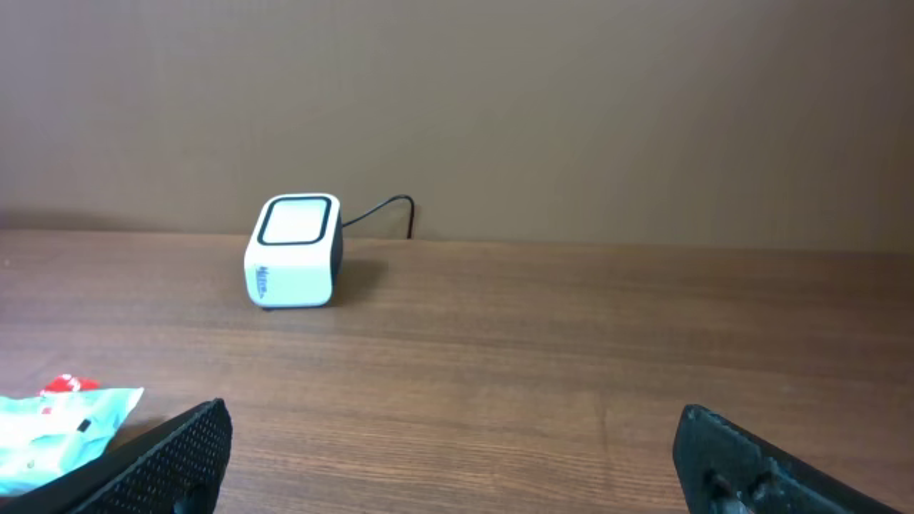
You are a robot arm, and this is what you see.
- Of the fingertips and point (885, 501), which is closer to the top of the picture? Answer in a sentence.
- The fingertips are nearer the top of the picture than point (885, 501).
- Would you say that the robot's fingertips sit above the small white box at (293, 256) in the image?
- No.
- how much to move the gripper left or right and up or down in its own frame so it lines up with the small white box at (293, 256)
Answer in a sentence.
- Move 164 mm left and 125 mm down.
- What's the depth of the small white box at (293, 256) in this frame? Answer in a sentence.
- It's 470 mm away.
